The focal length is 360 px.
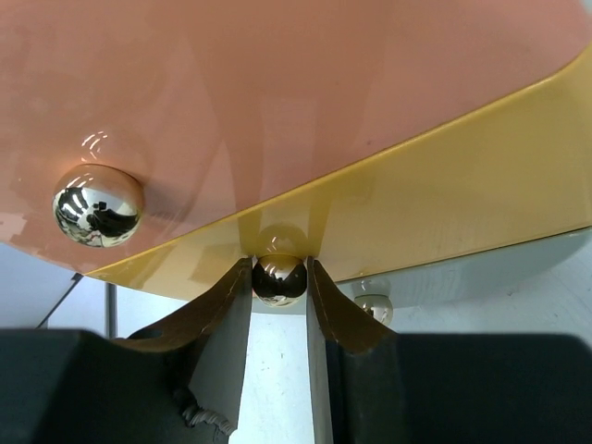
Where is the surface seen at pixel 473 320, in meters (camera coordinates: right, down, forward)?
(0.107, 0.056, 0.217)

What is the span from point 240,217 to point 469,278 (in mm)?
110

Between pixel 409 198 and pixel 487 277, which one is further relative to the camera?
pixel 487 277

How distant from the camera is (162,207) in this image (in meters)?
0.118

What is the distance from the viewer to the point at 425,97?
0.077 meters

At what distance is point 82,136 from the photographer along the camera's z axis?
93mm

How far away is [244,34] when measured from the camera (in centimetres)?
6.9

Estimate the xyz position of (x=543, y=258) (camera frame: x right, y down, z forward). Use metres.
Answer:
(0.098, 0.012, 0.143)

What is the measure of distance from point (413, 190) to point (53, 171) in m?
0.105

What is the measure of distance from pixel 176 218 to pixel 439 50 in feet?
0.306

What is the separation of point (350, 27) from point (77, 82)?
6.1cm

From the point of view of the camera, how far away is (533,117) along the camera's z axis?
0.078 metres

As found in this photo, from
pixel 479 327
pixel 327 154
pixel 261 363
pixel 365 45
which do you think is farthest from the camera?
pixel 261 363

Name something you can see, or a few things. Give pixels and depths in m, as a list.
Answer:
- yellow drawer (444,194): 0.105 m

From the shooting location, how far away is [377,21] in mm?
65

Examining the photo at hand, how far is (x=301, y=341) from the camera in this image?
0.295 meters

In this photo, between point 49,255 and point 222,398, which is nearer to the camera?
point 222,398

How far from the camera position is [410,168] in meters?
0.096
